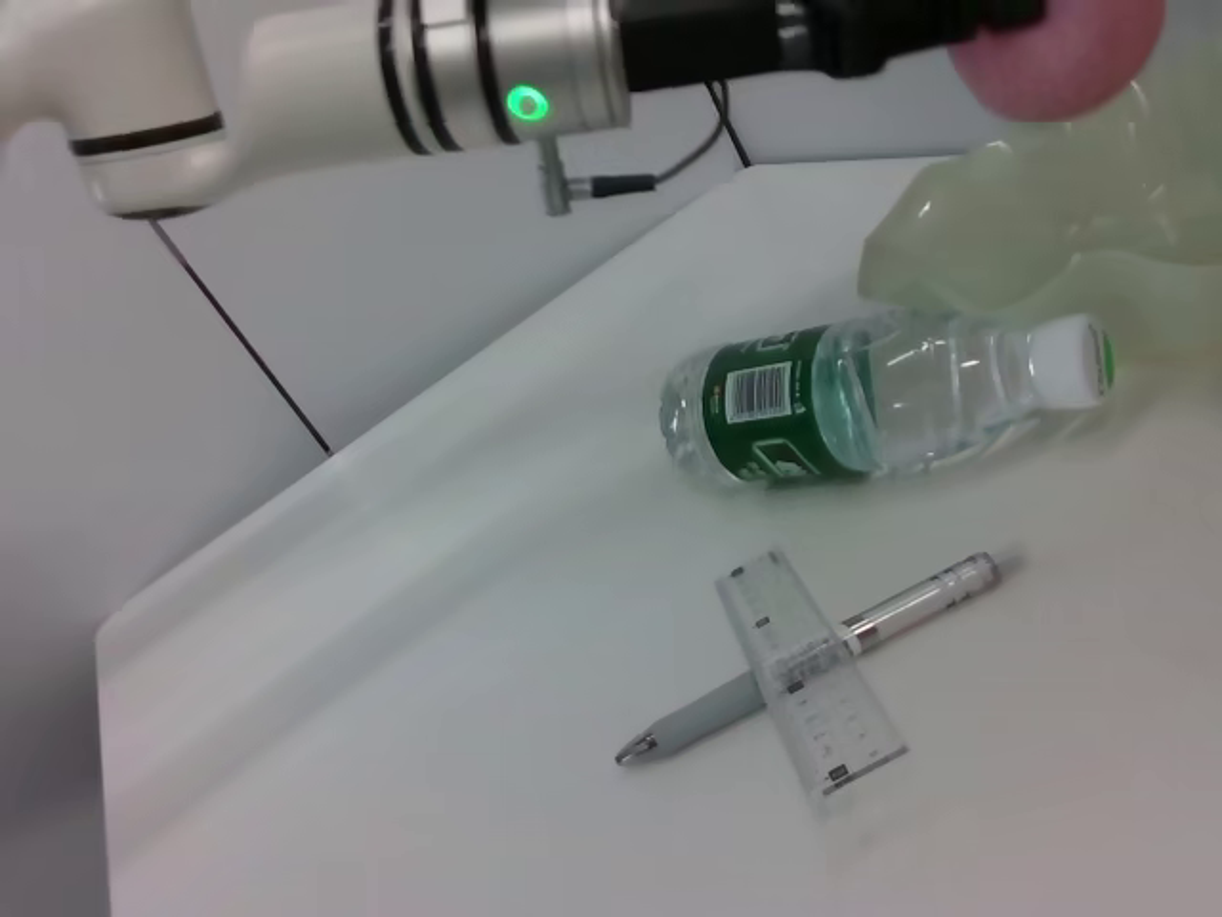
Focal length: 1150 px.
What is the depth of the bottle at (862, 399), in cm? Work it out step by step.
Real size ≈ 17.9 cm
Endpoints: (668, 439), (1111, 350)
Apparent size = √((1111 - 668)² + (439 - 350)²) = 452 px
Depth = focal length × real size / apparent size = 1150 × 17.9 / 452 = 45.5 cm
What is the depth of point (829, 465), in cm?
44.9
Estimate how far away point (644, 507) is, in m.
0.538
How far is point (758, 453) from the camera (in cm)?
46.3
